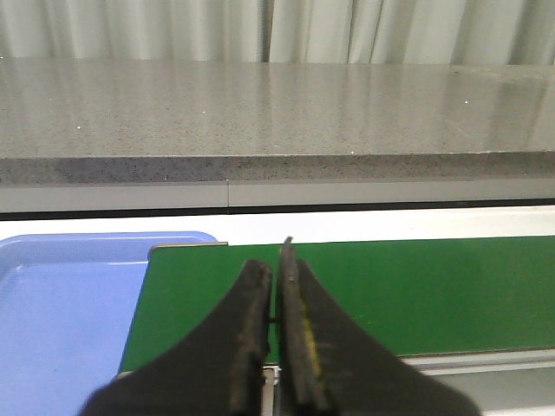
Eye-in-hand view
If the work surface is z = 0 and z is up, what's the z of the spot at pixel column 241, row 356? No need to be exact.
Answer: 18 centimeters
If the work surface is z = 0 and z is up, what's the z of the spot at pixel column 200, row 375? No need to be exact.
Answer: 18 centimeters
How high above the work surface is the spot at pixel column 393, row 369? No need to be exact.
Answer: 18 centimeters
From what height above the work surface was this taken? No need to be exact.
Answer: 24 centimeters
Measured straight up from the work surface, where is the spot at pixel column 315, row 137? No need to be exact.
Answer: 0 centimeters
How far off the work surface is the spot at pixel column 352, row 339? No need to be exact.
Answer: 18 centimeters
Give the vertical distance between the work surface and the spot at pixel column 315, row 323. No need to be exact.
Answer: 18 centimeters
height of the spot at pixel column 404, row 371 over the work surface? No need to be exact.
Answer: 18 centimeters
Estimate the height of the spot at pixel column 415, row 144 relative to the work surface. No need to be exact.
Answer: 0 centimeters
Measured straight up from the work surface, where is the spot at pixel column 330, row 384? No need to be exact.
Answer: 19 centimeters
